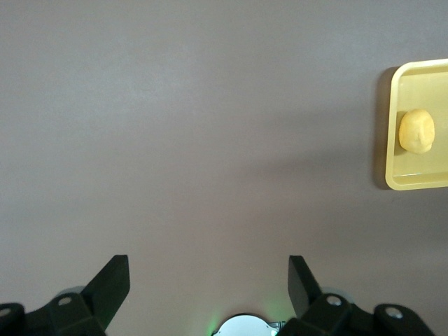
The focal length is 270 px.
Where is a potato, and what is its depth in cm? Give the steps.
Pixel: (417, 130)
Edges: (416, 109), (416, 153)
Apparent size = 153 - 109 = 44 px
Actual size ≈ 8.8 cm
Depth = focal length × actual size / apparent size = 270 × 8.8 / 44 = 54.0 cm
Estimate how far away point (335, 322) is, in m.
0.092
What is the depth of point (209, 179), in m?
0.608
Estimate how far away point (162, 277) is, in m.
0.674
